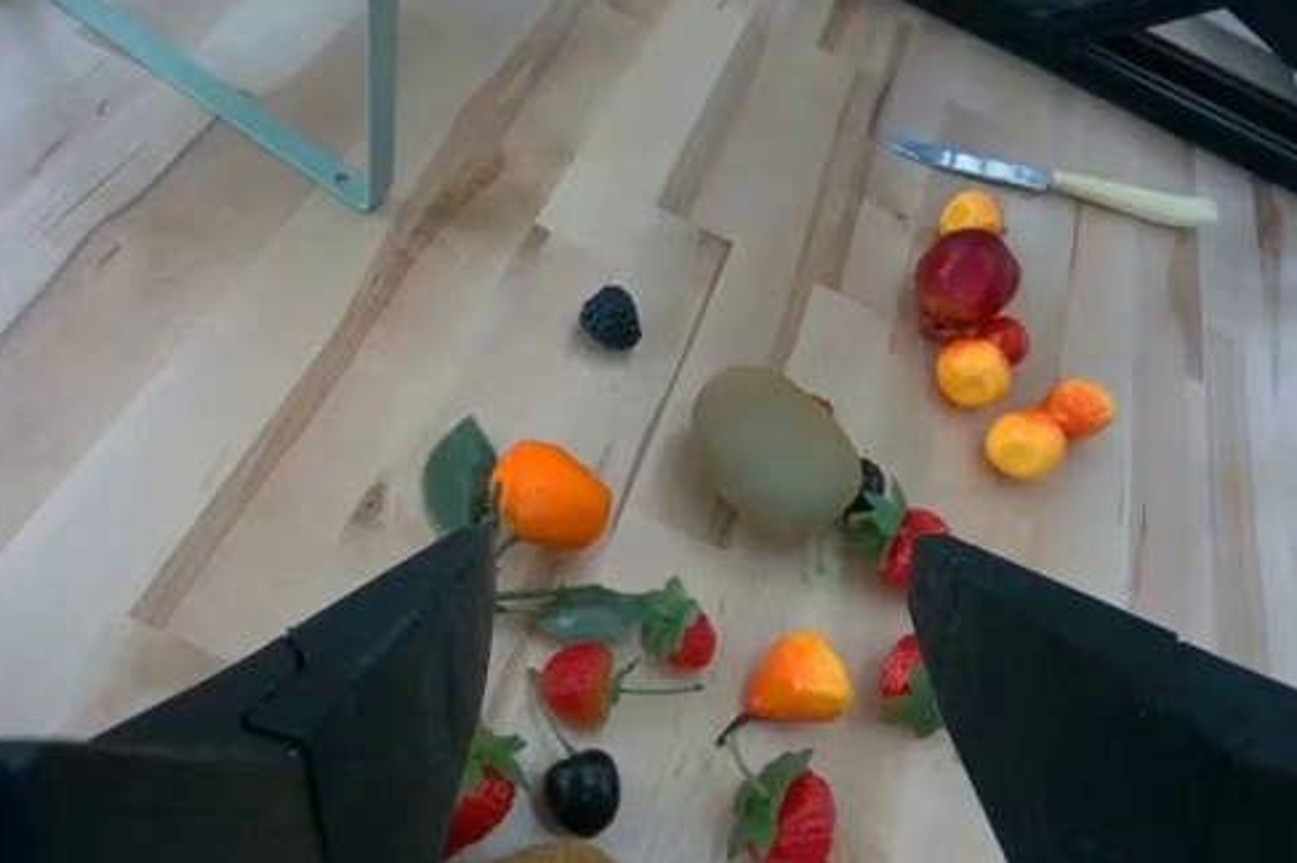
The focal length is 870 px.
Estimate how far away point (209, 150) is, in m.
0.364
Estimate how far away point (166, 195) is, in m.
0.347
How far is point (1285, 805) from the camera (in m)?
0.054
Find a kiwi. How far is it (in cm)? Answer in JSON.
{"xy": [776, 448], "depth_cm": 31.9}
